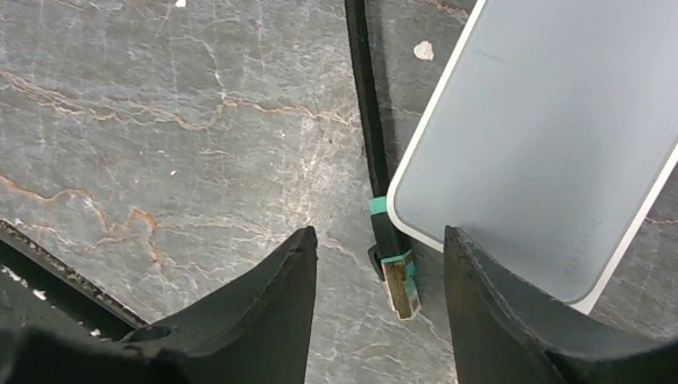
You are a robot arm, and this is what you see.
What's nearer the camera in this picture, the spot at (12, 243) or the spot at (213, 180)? The spot at (213, 180).
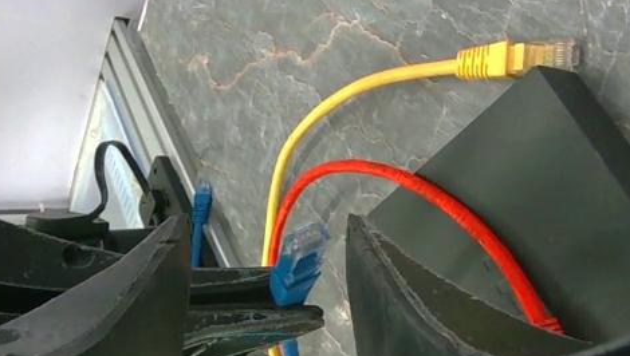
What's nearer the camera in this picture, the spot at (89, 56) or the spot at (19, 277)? The spot at (19, 277).
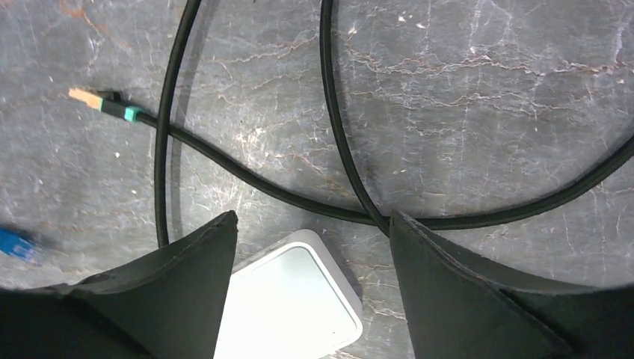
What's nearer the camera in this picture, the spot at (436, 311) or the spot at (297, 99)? The spot at (436, 311).
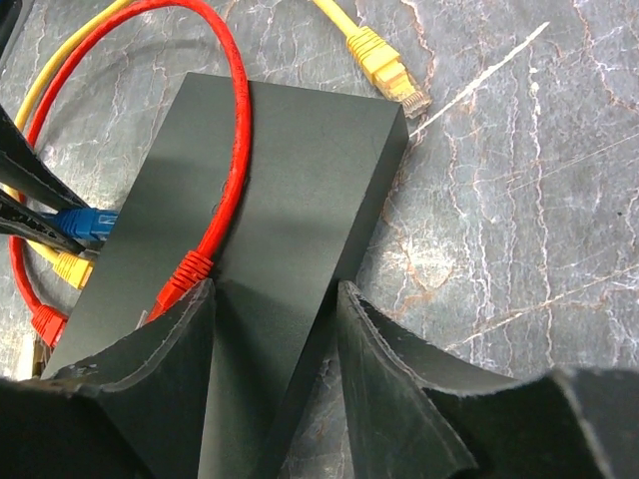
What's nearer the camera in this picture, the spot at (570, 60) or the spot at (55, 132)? The spot at (570, 60).
